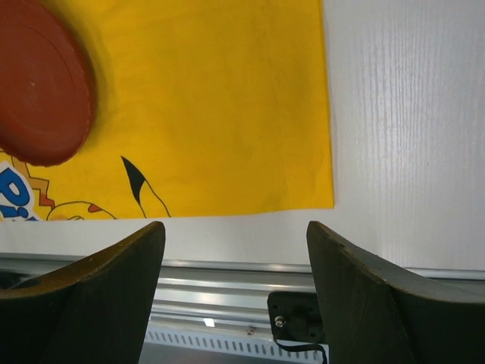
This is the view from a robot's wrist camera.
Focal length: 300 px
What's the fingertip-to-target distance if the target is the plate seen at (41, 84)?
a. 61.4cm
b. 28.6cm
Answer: b
